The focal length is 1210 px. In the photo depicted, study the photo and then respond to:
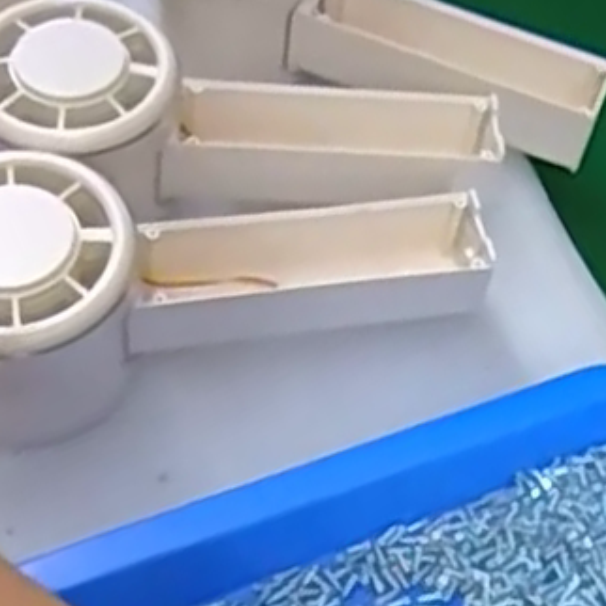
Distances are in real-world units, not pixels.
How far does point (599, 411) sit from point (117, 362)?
13.0 cm

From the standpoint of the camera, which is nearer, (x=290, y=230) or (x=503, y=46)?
(x=290, y=230)

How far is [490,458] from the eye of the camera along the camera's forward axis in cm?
32.1

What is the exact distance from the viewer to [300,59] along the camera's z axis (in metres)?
0.39

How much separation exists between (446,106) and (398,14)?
0.148 ft

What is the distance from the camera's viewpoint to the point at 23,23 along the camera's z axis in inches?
13.31

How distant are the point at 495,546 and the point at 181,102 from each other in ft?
0.49

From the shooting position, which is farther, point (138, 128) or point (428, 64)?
point (428, 64)

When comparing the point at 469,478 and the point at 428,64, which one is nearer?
the point at 469,478

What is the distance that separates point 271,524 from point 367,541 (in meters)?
0.03

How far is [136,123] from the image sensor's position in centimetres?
32.3

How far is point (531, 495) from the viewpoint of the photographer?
1.062 feet

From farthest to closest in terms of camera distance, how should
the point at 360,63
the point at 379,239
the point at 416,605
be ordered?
the point at 360,63 → the point at 379,239 → the point at 416,605

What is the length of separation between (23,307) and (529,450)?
13.6cm

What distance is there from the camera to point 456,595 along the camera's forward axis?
1.025 feet

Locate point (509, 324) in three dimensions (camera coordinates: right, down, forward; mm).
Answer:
(63, 7, 371)

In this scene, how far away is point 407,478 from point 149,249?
9.1cm

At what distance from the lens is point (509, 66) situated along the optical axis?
1.233 feet

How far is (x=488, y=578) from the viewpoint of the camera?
31.4 centimetres

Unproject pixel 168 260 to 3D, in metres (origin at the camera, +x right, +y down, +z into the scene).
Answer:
(-0.036, -0.012, 0.329)

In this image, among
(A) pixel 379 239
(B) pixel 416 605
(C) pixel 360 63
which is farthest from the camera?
(C) pixel 360 63

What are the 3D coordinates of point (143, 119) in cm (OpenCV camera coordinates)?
(-4.3, -4.9, 32.4)

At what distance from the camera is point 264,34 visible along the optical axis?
379 mm
